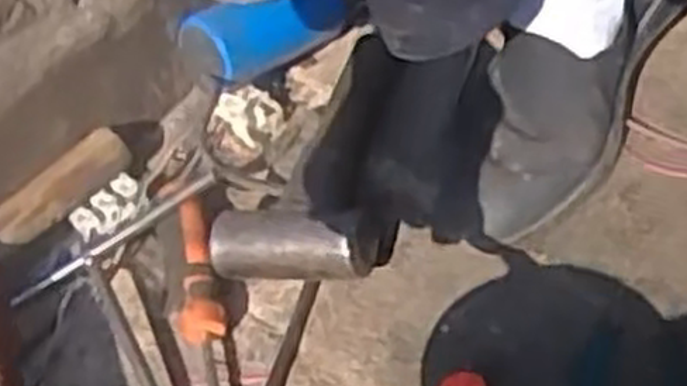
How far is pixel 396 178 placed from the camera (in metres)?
0.669

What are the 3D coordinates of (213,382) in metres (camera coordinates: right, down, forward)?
(-0.071, 0.104, 0.581)

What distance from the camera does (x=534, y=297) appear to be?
1.952ft

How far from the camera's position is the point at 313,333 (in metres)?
0.602

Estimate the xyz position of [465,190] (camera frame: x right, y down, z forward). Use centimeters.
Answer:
(7.3, -0.1, 62.6)

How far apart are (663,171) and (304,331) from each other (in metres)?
0.240

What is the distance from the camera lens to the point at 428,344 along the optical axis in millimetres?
585

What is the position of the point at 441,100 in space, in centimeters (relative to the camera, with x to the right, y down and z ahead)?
(6.5, -6.1, 70.2)

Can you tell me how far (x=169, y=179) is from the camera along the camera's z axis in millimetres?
677

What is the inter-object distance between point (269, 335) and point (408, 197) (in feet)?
0.407

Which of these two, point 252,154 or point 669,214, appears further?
point 252,154

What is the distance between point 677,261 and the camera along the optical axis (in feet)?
1.937

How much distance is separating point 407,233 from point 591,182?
0.380 ft

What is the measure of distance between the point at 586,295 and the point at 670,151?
0.121m

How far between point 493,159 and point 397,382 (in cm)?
14.5

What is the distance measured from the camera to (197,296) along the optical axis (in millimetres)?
599

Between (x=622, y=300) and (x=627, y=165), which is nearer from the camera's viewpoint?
(x=622, y=300)

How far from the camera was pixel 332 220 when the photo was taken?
0.586 meters

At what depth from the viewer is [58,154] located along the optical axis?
2.180 feet

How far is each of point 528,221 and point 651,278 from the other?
7.6cm
